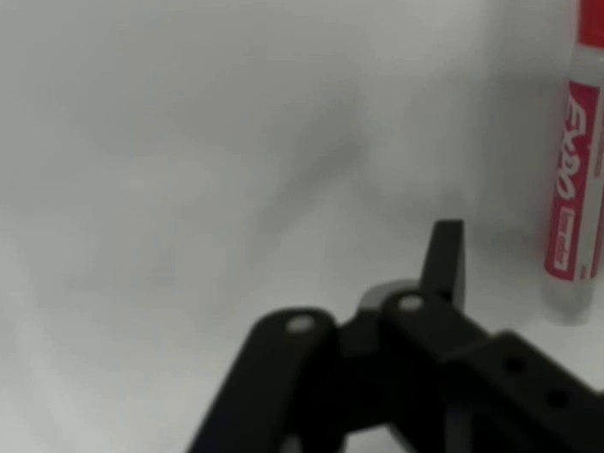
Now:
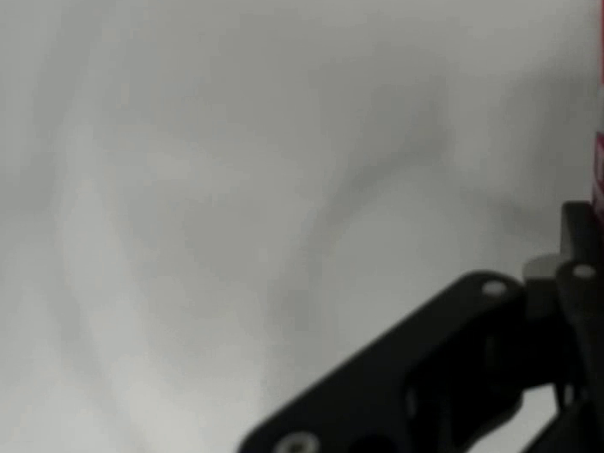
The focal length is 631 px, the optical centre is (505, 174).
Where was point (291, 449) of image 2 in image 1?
on the gripper
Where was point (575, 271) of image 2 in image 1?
on the gripper
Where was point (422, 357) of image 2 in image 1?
on the gripper
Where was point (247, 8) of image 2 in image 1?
out of view
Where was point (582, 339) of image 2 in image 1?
on the gripper
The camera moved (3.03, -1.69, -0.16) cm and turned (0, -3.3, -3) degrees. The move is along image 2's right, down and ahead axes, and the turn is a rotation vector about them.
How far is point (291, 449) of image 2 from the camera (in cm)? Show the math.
In image 1: it moves with the camera, so can't triangulate
Depth ≈ 8.2 cm
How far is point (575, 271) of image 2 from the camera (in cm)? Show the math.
In image 1: it moves with the camera, so can't triangulate
Depth ≈ 12.7 cm
